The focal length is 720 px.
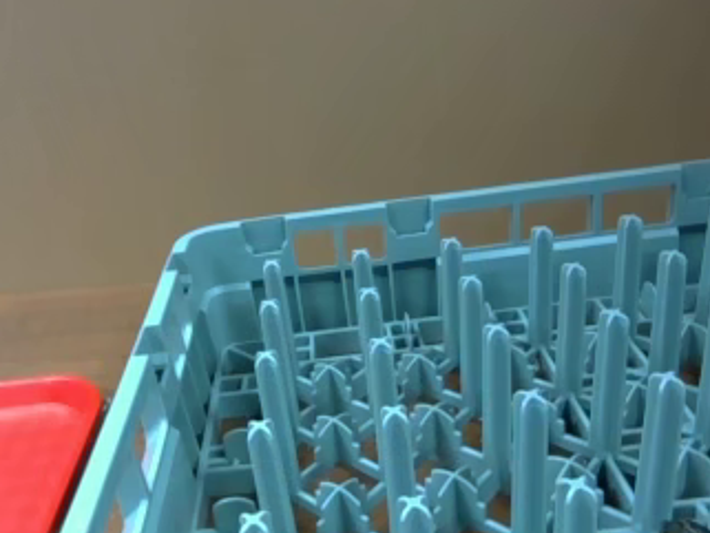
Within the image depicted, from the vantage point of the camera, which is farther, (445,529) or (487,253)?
(487,253)

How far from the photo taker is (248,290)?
1.551 feet

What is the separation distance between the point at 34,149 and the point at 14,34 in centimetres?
9.3

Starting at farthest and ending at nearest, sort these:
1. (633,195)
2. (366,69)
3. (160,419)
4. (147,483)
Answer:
(366,69) > (633,195) > (160,419) > (147,483)

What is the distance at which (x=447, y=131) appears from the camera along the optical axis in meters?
0.59

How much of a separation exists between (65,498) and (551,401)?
0.28m

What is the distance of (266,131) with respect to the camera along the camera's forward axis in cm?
59.1

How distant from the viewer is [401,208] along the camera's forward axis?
1.520 feet

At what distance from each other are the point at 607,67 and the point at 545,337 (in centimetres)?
24.4

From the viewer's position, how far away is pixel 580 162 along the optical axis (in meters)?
0.60

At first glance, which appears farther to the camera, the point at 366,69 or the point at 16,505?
the point at 366,69

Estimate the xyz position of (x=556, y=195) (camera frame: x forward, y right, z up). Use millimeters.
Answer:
(458, 125, 44)

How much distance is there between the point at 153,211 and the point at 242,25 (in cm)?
17.4

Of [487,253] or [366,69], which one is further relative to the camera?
[366,69]

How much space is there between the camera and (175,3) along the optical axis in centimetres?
55.4

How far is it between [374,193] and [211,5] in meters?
0.20

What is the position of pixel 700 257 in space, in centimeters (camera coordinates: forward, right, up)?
(47.1, 21.9, 0.5)

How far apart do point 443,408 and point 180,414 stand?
15.1 cm

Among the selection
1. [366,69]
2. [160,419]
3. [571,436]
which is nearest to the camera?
[160,419]

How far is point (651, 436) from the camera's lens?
0.970 feet

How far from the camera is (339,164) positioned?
60.2cm

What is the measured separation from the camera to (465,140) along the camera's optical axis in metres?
0.59

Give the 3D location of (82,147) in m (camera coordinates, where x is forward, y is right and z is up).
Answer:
(0.596, -0.230, 0.101)
